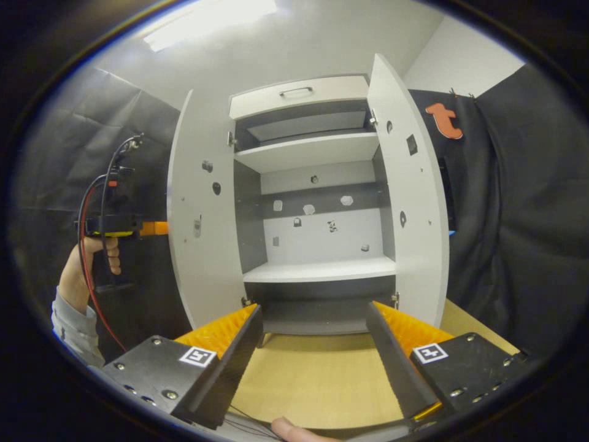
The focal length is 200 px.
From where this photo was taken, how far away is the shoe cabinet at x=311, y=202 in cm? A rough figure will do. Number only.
82

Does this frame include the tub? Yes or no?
no

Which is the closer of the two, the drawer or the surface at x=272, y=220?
drawer

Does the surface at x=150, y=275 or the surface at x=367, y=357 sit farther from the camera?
surface at x=150, y=275

